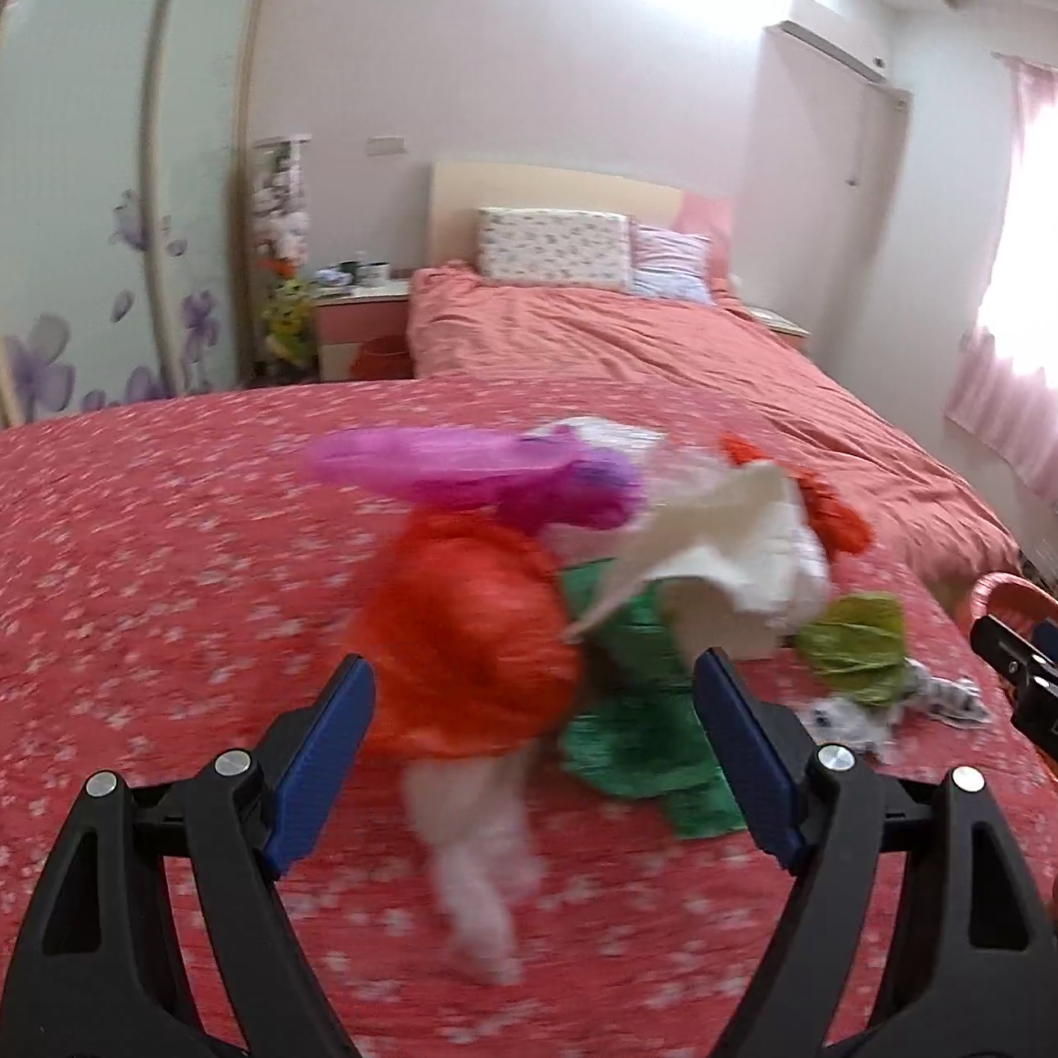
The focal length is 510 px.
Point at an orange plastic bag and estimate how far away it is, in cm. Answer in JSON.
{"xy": [458, 635], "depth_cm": 16.7}
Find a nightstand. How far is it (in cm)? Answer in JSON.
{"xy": [363, 323], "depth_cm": 186.4}
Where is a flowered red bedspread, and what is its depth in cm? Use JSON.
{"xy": [121, 586], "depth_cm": 22.3}
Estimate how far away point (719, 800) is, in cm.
17.2
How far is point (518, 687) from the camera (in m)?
0.16
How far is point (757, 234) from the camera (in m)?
2.29
